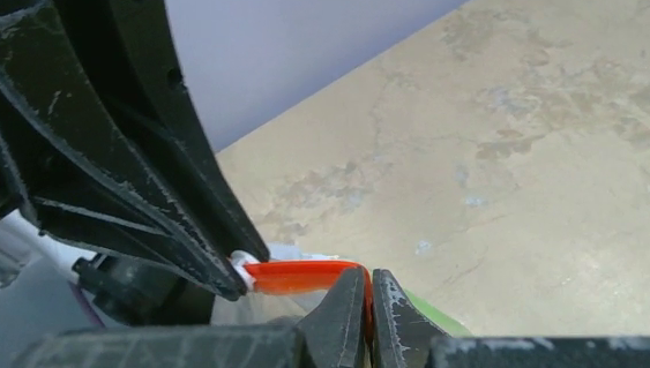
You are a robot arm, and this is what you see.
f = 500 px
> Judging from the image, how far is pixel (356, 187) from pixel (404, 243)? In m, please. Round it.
0.11 m
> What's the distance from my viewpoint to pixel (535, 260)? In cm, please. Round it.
43 cm
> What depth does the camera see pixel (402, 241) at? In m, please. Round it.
0.50 m
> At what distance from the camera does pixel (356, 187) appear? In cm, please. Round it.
58 cm
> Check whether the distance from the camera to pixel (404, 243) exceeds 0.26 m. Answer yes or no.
Yes
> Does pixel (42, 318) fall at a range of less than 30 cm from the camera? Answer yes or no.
No
